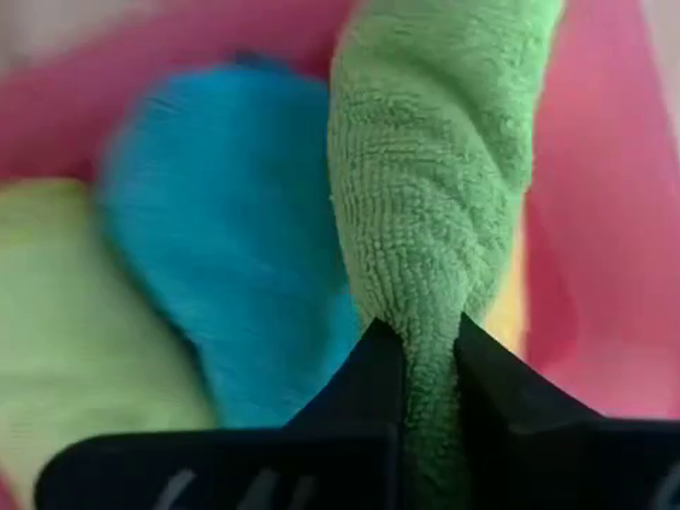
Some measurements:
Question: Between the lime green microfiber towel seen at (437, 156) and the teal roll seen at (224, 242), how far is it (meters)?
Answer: About 0.068 meters, straight-line.

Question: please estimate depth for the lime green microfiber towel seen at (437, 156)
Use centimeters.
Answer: Its depth is about 10.5 centimeters.

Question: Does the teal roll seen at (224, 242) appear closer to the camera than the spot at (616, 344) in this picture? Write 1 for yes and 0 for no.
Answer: 1

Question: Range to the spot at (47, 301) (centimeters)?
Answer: Somewhere near 14.5 centimeters.

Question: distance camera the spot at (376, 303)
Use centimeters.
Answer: Close to 9.6 centimeters.

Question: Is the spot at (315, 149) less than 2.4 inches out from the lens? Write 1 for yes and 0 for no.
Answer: 0

